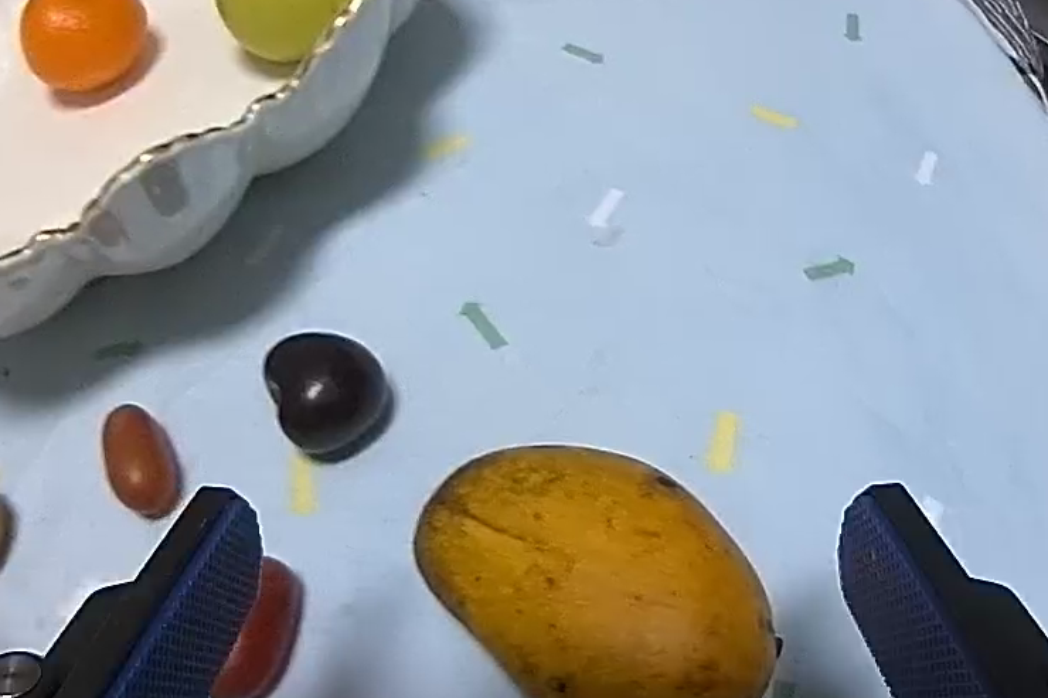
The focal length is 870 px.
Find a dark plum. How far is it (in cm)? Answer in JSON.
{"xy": [326, 392], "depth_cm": 18.5}
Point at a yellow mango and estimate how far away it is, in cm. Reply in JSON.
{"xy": [598, 601], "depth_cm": 13.9}
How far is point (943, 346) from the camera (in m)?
0.200
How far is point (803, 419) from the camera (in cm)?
19.2
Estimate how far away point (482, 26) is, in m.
0.298
